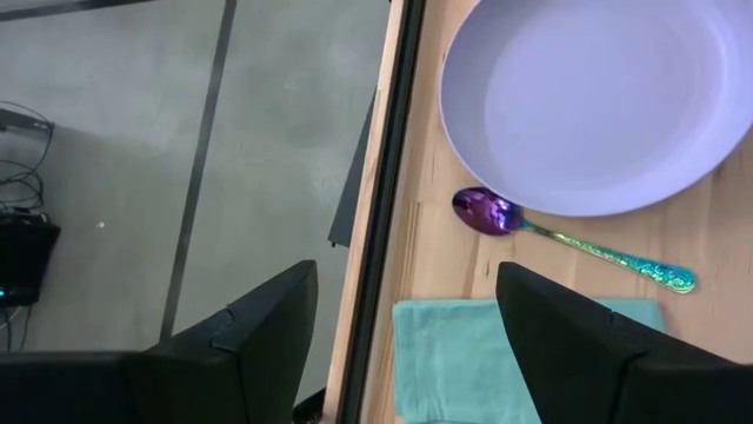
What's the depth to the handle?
About 12.2 in from the camera.
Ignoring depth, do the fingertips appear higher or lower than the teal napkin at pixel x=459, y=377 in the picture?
In the picture, the fingertips appear higher than the teal napkin at pixel x=459, y=377.
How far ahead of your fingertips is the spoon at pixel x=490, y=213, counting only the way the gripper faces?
About 9.3 in along the axis.
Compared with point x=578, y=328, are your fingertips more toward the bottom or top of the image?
The fingertips are closer to the top edge than point x=578, y=328.
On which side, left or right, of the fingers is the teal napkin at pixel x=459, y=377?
From what I can see, right.
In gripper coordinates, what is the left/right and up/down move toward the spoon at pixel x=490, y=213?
It's 3.6 in right and 2.5 in down.
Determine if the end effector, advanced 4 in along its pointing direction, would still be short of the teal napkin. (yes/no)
yes
